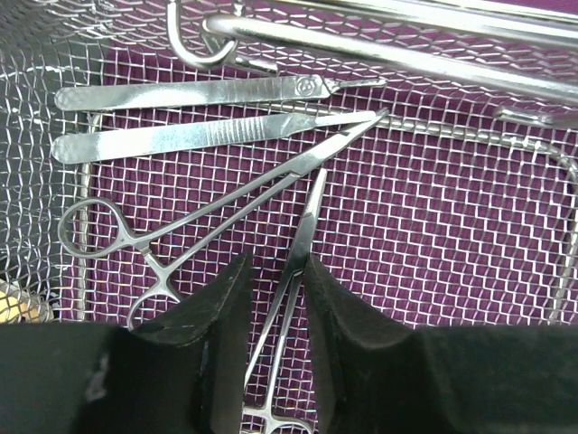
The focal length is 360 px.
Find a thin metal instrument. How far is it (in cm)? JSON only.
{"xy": [135, 142], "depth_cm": 14.0}
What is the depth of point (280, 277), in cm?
15.2
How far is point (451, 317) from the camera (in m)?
0.156
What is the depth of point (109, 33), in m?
0.121
